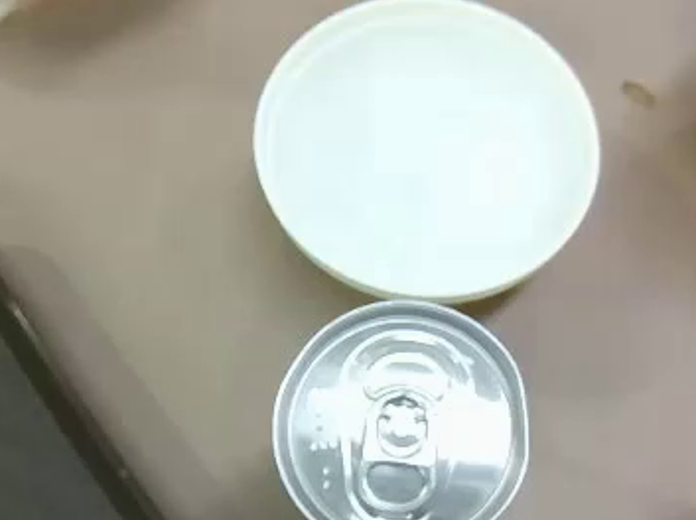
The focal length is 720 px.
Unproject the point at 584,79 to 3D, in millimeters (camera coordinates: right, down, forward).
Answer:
(102, -78, 290)

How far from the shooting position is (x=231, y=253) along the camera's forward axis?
0.878 feet

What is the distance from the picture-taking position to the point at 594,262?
26.2 centimetres

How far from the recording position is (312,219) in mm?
217

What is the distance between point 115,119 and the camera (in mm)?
291

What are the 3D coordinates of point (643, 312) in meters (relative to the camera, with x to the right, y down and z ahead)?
(0.112, 0.017, 0.255)

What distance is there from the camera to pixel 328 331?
0.141 meters

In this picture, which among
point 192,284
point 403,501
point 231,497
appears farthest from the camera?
point 192,284

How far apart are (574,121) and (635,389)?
0.321 feet

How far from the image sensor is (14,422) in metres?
0.244

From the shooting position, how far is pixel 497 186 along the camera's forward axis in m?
0.218

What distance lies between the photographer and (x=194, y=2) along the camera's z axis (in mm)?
310

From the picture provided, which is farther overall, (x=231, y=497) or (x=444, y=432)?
(x=231, y=497)

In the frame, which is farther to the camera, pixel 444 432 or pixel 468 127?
pixel 468 127

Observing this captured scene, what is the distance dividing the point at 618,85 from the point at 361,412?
0.716 feet

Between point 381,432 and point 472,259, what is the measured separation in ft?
0.293

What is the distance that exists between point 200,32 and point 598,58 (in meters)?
0.174

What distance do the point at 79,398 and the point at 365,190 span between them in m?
0.117

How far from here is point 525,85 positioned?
0.757 feet

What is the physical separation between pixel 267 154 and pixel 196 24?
0.382ft

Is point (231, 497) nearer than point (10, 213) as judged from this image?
Yes

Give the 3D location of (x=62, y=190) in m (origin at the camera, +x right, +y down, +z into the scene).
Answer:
(-0.117, -0.031, 0.280)

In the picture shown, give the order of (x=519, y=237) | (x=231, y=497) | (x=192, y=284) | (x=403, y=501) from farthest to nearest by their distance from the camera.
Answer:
(x=192, y=284) > (x=231, y=497) > (x=519, y=237) > (x=403, y=501)
